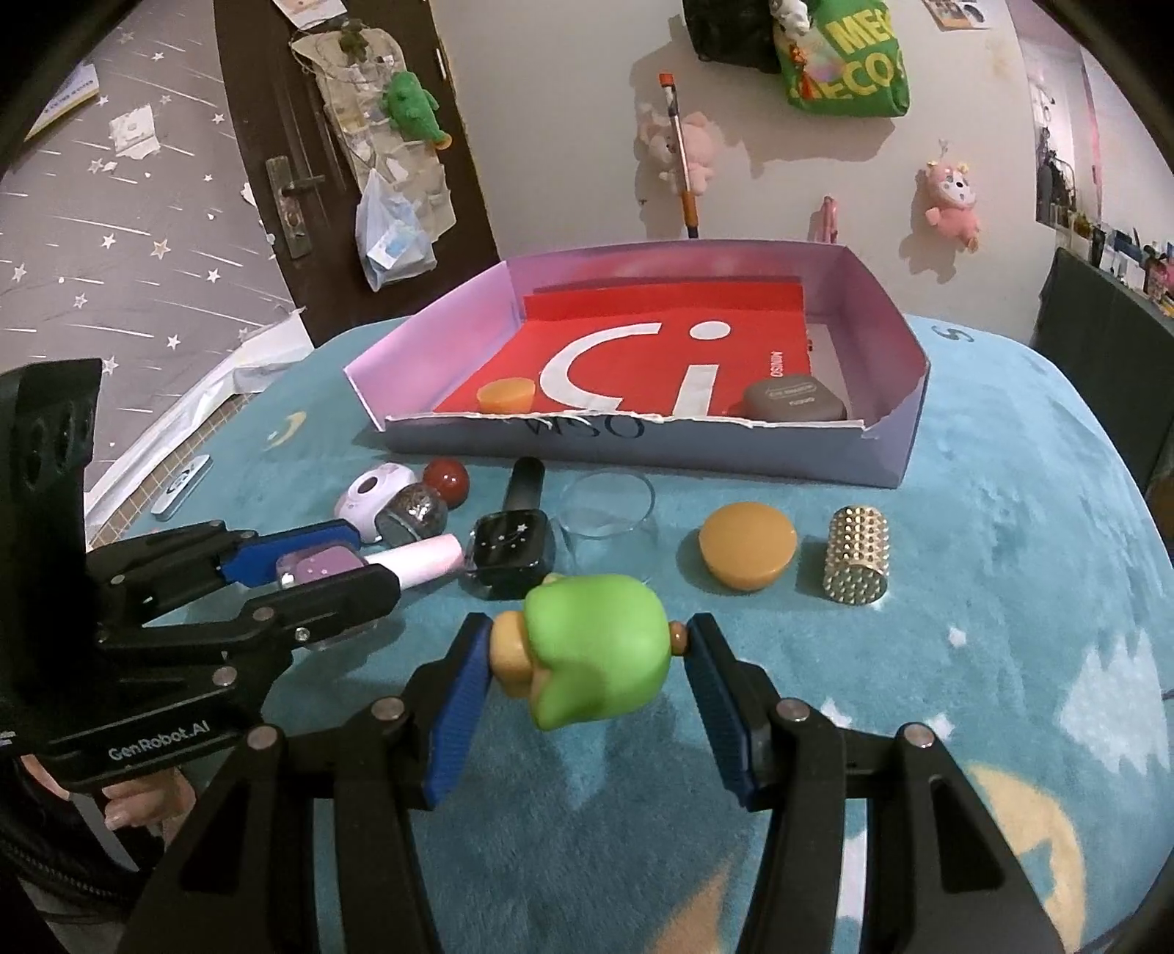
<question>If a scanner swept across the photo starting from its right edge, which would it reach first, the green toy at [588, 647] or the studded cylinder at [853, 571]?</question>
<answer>the studded cylinder</answer>
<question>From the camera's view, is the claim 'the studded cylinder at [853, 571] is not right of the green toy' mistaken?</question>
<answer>yes</answer>
